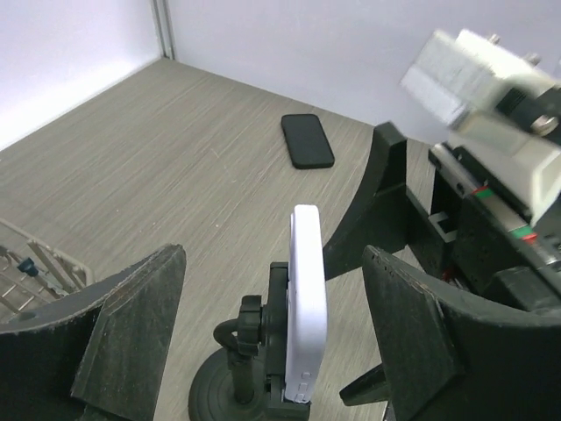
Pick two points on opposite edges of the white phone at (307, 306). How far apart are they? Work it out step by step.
Actual size ≈ 8.9 cm
Edges: (304, 403), (311, 205)
Size in pixels = √((311 − 304)² + (403 − 205)²) = 198 px
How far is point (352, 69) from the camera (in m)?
0.673
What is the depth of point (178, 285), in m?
0.139
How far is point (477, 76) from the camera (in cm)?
10.7
